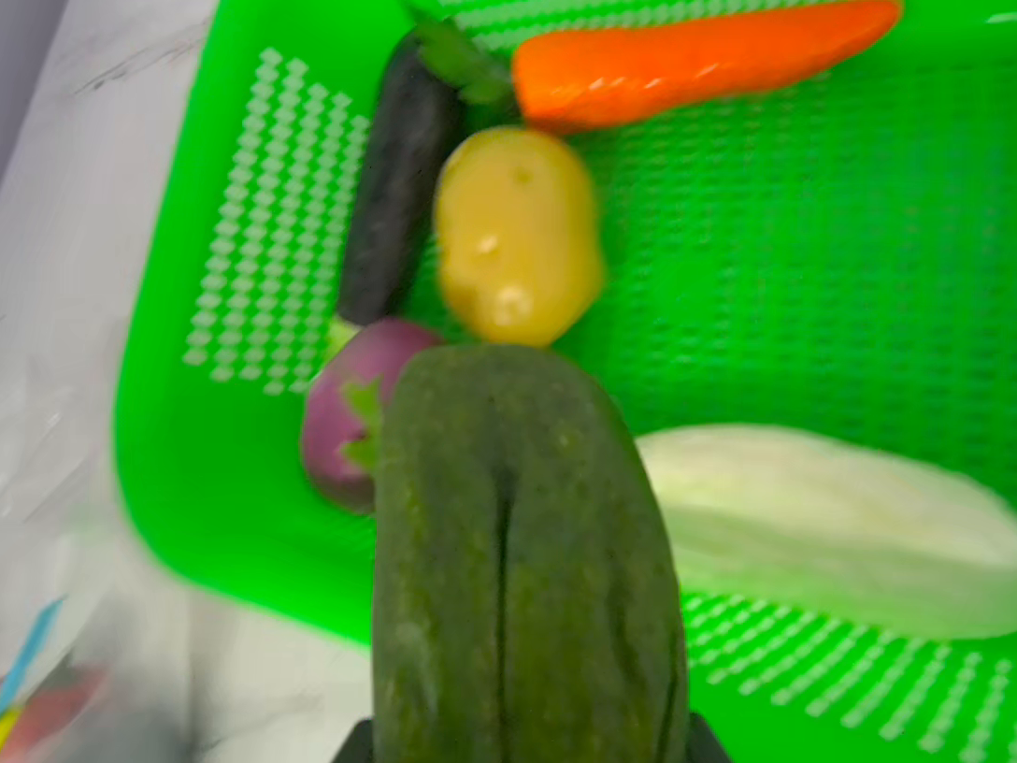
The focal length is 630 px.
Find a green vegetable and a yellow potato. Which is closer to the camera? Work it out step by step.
Green vegetable: pixel (530, 696), depth ≈ 7.5 cm
Yellow potato: pixel (518, 239), depth ≈ 22.9 cm
Compare the depths: 7.5 < 22.9
Closer: green vegetable
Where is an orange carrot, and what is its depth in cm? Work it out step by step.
Position in the image: (593, 80)
Edge pixels: (514, 87), (862, 50)
Size in the image = √((862 - 514)² + (87 - 50)²) = 350 px
True size ≈ 13.1 cm
Depth = focal length × true size / size in the image = 630 × 13.1 / 350 = 23.6 cm
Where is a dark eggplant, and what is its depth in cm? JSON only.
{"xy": [418, 122], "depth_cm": 28.0}
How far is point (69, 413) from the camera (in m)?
0.412
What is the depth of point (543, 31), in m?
0.279
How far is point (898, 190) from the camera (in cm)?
22.4
